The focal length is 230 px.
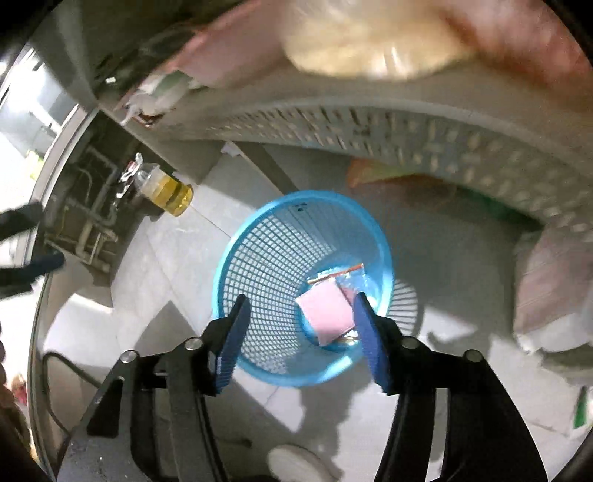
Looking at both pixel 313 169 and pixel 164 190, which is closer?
pixel 313 169

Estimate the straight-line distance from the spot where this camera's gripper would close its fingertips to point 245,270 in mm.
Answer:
242

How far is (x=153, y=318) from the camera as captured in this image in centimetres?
74.2

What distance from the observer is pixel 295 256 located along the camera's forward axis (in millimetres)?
409

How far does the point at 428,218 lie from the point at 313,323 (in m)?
0.29

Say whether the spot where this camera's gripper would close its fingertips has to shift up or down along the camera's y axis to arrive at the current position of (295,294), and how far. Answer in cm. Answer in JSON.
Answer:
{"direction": "down", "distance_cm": 5.9}

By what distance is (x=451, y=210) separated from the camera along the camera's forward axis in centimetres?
37.4

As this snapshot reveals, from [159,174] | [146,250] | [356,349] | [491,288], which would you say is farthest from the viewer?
[146,250]

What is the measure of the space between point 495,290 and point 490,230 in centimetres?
11.4

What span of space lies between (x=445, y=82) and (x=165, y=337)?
3.008ft

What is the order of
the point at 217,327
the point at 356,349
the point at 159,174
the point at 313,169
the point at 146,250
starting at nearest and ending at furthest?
the point at 217,327, the point at 356,349, the point at 313,169, the point at 159,174, the point at 146,250

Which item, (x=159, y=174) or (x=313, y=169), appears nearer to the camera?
(x=313, y=169)

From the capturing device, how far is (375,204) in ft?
1.51

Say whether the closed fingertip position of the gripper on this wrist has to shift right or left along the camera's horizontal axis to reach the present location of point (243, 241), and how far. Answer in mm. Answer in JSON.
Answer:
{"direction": "left", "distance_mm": 94}

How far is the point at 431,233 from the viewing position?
1.249 ft

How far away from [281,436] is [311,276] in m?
0.37

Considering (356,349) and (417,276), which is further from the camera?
(417,276)

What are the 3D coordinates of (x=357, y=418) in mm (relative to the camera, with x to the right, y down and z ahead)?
(98, 319, 318)

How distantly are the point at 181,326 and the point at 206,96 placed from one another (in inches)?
26.27

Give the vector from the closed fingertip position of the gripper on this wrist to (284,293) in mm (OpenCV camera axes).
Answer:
(-35, 51, 268)

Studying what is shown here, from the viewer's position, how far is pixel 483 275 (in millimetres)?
305

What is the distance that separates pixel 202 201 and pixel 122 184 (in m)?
0.53

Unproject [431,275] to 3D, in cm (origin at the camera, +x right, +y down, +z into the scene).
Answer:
(22.5, 5.7, 35.4)

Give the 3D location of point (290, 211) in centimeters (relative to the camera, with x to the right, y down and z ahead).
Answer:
(-2.0, -4.8, 34.3)

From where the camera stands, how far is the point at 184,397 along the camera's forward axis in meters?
0.05

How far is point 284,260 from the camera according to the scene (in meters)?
0.40

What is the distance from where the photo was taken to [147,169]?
0.74 m
